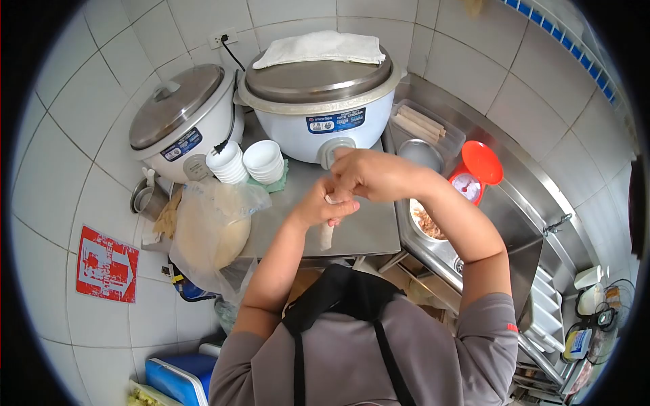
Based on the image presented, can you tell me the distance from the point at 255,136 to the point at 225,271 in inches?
22.74

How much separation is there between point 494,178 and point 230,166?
804 millimetres

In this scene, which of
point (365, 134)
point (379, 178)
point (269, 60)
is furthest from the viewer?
point (365, 134)

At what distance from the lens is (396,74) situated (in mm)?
423

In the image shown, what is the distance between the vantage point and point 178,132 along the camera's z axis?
430 millimetres

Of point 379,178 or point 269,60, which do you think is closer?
point 379,178

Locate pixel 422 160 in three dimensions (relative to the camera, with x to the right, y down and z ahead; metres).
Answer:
(0.319, -0.163, 0.641)

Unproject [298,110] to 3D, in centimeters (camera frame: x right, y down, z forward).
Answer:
(-6.3, -20.0, 39.1)

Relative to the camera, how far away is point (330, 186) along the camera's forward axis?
29.6cm

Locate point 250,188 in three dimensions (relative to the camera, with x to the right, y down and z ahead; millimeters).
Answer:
(-199, -49, 499)

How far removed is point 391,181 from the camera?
8.79 inches

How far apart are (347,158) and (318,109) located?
0.201 meters

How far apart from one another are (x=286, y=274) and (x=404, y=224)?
14.48 inches

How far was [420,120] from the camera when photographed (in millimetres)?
733

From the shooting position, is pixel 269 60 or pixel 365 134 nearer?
pixel 269 60

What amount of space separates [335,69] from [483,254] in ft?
1.553

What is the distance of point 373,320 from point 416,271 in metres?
1.182

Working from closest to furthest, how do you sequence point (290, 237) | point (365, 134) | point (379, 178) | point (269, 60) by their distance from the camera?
point (379, 178)
point (290, 237)
point (269, 60)
point (365, 134)

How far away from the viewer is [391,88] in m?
0.402

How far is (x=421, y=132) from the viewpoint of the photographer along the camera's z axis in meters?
0.725

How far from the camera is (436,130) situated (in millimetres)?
708

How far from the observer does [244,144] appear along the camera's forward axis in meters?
0.769

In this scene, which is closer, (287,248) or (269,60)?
(287,248)
